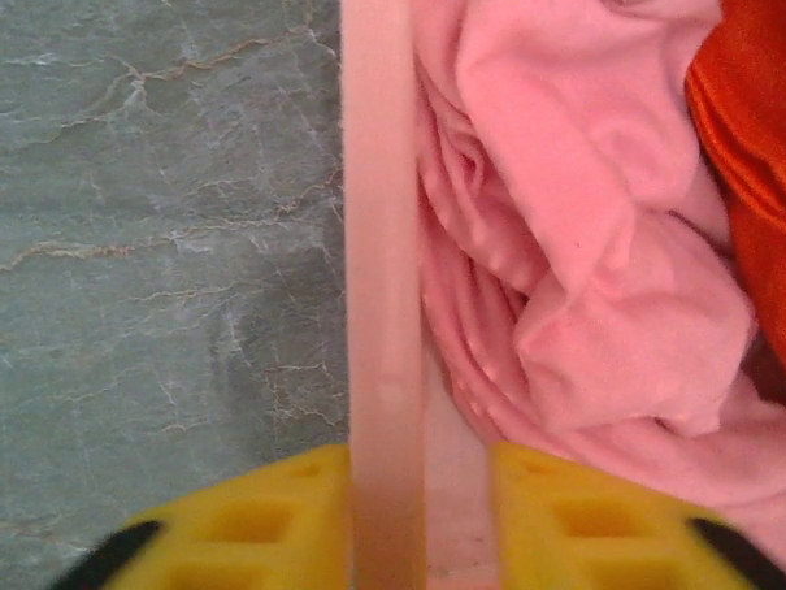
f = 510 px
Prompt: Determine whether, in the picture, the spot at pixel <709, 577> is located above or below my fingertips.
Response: below

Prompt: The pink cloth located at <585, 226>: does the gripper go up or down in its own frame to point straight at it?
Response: up

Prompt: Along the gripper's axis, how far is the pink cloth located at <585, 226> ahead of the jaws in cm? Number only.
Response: 3.2

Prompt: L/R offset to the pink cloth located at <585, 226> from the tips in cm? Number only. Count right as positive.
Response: 3.4

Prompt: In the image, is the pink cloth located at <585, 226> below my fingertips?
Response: no

